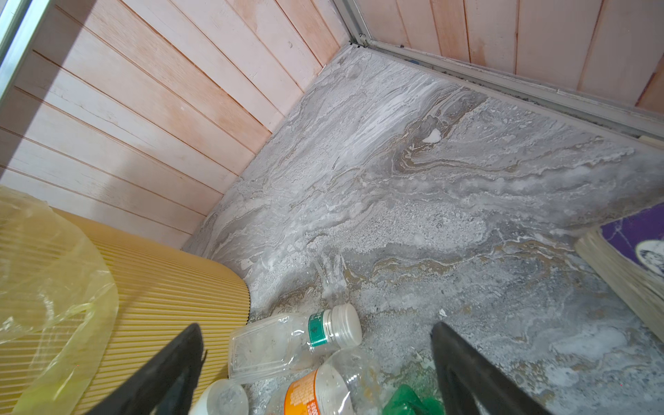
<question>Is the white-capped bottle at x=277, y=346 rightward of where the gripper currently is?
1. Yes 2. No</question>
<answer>2</answer>
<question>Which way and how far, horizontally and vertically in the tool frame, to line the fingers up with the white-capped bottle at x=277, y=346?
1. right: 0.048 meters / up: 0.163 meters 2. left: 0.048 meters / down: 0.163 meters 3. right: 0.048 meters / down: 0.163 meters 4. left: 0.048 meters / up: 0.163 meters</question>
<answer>2</answer>
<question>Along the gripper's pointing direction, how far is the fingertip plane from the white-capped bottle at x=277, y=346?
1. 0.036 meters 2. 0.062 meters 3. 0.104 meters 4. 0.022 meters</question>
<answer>3</answer>
